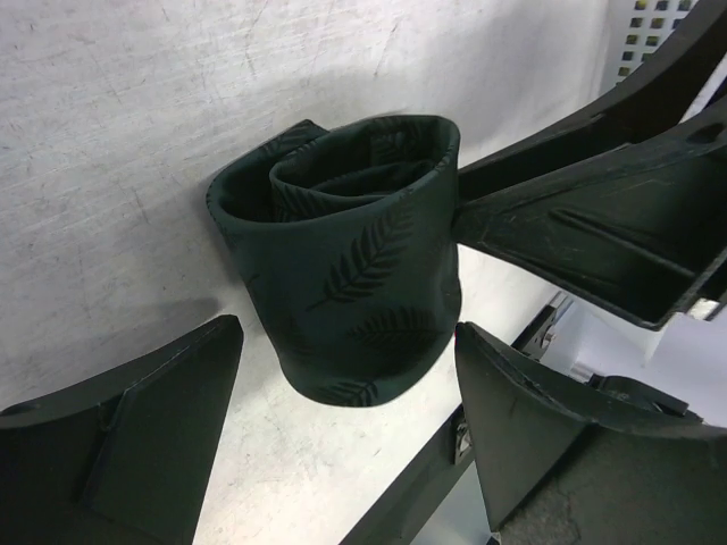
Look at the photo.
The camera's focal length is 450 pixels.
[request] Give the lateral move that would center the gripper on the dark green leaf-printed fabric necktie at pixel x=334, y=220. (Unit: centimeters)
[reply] 0.2 cm left
